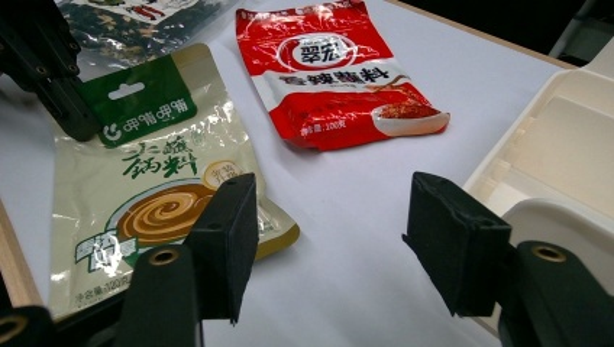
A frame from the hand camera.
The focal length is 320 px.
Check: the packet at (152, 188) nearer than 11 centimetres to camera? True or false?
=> False.
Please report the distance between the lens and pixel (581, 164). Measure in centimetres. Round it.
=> About 21 centimetres.
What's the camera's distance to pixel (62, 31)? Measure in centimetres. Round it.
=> About 23 centimetres.
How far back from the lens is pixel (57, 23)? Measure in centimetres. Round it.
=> About 22 centimetres.
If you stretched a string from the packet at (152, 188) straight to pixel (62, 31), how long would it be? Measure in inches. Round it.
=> About 6 inches.
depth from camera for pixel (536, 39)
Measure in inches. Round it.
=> About 69 inches.
